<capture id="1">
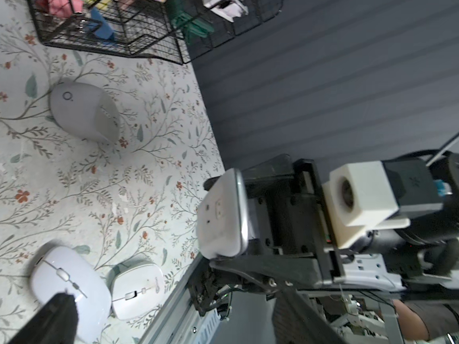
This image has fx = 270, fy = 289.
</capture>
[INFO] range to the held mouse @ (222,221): 205 millimeters
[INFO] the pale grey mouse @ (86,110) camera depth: 301 millimeters
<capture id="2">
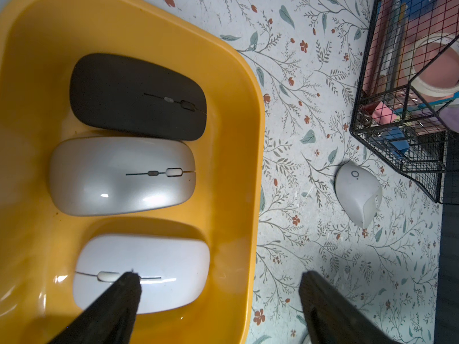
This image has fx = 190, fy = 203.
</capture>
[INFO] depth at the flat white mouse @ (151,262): 149 millimeters
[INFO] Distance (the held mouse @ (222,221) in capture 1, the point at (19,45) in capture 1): 297 millimeters
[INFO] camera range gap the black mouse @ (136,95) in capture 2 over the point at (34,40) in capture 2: 47 millimeters
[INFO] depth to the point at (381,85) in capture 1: 698 millimeters
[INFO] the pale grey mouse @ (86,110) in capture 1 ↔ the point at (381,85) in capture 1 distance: 661 millimeters
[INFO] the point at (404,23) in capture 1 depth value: 656 millimeters
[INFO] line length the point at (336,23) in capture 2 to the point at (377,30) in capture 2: 110 millimeters
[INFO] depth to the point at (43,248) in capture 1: 255 millimeters
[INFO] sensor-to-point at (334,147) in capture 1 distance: 758 millimeters
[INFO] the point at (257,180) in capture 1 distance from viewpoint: 247 millimeters
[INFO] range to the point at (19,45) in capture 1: 259 millimeters
